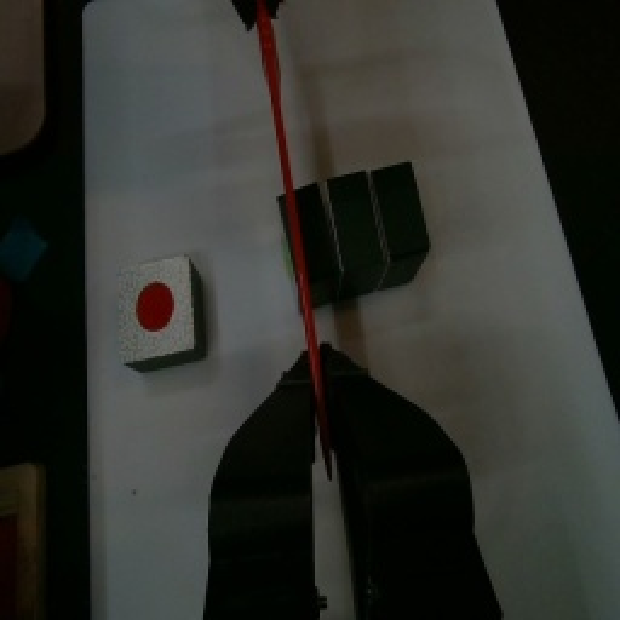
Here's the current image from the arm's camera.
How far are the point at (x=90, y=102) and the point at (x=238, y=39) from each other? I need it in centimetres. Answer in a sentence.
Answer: The segment joining the point at (x=90, y=102) and the point at (x=238, y=39) has a length of 9.4 cm.
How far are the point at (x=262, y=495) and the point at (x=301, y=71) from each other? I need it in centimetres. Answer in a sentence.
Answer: The segment joining the point at (x=262, y=495) and the point at (x=301, y=71) has a length of 20.5 cm.
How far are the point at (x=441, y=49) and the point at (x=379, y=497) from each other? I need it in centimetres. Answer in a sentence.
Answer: The segment joining the point at (x=441, y=49) and the point at (x=379, y=497) has a length of 22.4 cm.
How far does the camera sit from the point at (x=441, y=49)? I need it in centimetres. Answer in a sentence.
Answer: From the viewpoint of this photo, the point at (x=441, y=49) is 22.7 cm away.
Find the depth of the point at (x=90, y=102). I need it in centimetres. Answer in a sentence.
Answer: From the viewpoint of this photo, the point at (x=90, y=102) is 22.4 cm away.
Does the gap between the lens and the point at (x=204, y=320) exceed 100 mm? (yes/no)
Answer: Yes.
